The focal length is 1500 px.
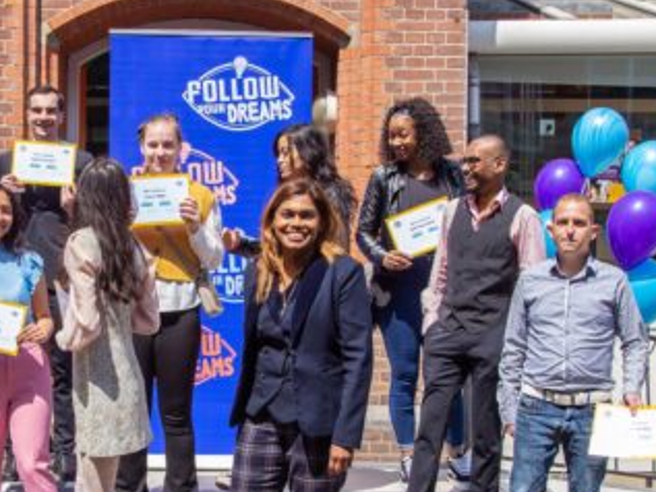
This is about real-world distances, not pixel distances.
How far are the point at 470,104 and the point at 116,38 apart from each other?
2.80m

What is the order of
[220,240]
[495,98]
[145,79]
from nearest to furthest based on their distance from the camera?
[220,240]
[145,79]
[495,98]

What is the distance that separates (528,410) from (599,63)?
14.7 feet

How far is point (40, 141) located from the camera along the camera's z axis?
7.42 metres

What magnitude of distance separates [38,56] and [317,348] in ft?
14.7

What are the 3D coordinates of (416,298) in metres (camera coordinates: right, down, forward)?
(0.43, 0.26, 7.52)

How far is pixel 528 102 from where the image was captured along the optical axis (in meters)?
10.7

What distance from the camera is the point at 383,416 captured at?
937 centimetres

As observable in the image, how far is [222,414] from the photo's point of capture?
8.79 metres

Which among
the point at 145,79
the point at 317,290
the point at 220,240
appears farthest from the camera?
the point at 145,79

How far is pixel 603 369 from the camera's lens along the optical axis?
22.0 ft

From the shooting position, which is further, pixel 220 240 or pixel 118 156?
pixel 118 156

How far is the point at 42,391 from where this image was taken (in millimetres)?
6877

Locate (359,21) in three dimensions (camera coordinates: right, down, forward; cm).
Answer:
(19, -143, 985)

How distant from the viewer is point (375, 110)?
9663 mm

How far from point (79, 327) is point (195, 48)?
291cm

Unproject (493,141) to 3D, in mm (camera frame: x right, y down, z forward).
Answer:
(758, -479, 7173)

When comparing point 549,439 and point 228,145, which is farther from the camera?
point 228,145

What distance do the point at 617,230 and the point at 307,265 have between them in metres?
2.16

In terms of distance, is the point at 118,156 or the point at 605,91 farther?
the point at 605,91

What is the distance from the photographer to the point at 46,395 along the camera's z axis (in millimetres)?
6881

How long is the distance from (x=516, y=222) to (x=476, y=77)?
134 inches

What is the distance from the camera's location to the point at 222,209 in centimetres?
880
